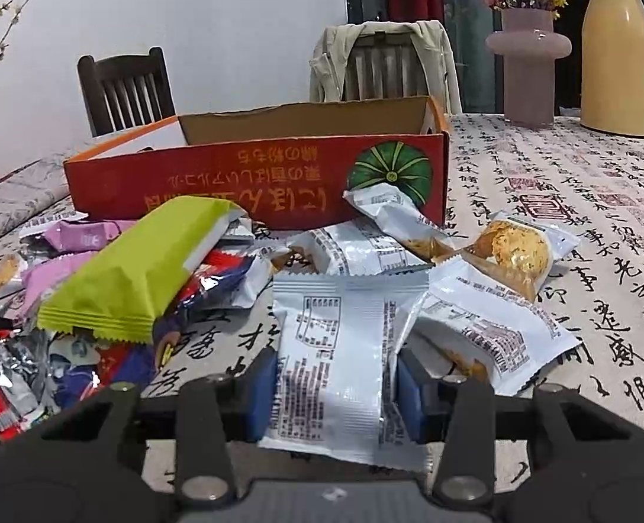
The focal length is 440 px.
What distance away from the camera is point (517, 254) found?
216 millimetres

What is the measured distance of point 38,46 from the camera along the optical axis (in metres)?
0.80

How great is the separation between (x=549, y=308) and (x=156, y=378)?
19.9 centimetres

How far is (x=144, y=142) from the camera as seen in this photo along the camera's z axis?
46.2 centimetres

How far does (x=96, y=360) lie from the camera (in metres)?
0.17

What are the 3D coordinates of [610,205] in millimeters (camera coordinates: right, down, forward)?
(249, -48, 320)

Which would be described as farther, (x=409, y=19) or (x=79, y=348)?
(x=409, y=19)

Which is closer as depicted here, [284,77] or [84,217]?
[84,217]

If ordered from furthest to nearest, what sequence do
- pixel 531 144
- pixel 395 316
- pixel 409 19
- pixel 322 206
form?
pixel 409 19, pixel 531 144, pixel 322 206, pixel 395 316

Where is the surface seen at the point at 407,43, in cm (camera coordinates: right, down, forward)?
(29.5, -76.2, 138.6)

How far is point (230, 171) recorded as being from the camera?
312 mm

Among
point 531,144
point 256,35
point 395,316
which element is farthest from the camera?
point 256,35

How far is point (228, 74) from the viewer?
1.89m

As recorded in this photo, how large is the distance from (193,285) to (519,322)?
15.3cm

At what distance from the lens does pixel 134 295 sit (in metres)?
0.16

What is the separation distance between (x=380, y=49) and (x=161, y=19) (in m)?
0.79

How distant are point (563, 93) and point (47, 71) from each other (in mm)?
3647

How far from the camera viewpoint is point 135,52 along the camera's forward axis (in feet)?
3.91

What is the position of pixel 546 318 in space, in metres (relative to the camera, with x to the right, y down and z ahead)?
(0.101, 0.026, 0.180)

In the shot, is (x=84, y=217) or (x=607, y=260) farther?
(x=84, y=217)

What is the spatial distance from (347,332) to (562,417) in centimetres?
7.8

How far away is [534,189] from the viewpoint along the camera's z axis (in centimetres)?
37.1

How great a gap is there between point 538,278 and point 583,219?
13.0 cm
